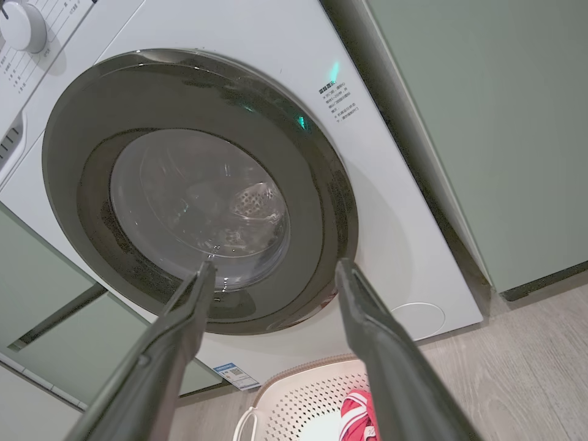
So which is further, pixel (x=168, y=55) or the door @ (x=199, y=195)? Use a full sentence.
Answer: Between pixel (x=168, y=55) and the door @ (x=199, y=195), the more distant from the lens is the door @ (x=199, y=195).
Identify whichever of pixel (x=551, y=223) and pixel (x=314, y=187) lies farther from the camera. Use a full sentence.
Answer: Between pixel (x=551, y=223) and pixel (x=314, y=187), the greater distance from the camera belongs to pixel (x=551, y=223).
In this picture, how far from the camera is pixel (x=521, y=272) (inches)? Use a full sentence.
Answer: The image puts pixel (x=521, y=272) at a depth of 20.1 in.
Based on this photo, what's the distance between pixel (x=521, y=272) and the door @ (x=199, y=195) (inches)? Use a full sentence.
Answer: The segment joining pixel (x=521, y=272) and the door @ (x=199, y=195) has a length of 21.4 in.
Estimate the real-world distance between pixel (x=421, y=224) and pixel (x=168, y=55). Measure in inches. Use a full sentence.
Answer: In the real scene, pixel (x=421, y=224) and pixel (x=168, y=55) are separated by 15.8 in, point to point.
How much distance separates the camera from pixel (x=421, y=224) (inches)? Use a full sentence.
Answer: Seen from the camera, pixel (x=421, y=224) lies at a depth of 18.1 in.
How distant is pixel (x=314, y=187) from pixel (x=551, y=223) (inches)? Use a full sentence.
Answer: The segment joining pixel (x=551, y=223) and pixel (x=314, y=187) has a length of 14.3 in.
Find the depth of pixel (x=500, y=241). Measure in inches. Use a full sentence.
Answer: The camera's distance to pixel (x=500, y=241) comes out to 18.8 in.
